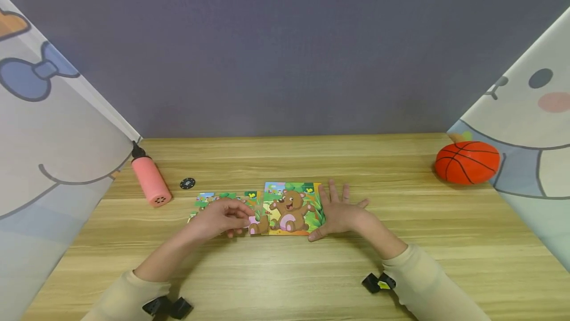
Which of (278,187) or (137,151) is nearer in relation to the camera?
(278,187)

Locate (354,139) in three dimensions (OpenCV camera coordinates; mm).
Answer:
(214, -72, 637)

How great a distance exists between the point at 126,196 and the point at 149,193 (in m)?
0.106

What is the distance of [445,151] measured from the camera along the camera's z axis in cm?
50.2

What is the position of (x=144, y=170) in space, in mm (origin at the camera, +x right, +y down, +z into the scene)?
(-357, 29, 503)

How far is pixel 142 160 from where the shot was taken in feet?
1.748

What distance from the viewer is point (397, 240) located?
0.340 meters

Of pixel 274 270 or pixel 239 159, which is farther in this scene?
pixel 239 159

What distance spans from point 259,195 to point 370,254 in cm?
28.2

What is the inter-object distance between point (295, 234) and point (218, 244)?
0.167 metres

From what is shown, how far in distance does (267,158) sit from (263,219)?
207 mm

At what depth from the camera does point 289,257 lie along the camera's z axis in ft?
1.347

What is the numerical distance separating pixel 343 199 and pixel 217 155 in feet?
1.249

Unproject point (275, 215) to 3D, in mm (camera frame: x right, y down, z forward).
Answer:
(-28, 142, 468)

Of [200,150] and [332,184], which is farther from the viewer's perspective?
[200,150]

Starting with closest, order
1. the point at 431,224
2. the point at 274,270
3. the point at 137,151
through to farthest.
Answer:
the point at 274,270
the point at 431,224
the point at 137,151

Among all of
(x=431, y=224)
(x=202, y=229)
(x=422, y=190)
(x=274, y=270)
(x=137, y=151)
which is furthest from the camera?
(x=137, y=151)

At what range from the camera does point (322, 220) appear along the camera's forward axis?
46.1cm

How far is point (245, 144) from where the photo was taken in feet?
2.053

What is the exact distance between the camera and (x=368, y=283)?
1.193 ft

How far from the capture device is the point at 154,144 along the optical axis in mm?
632

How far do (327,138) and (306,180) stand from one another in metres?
0.189

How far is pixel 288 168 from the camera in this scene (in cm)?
55.8
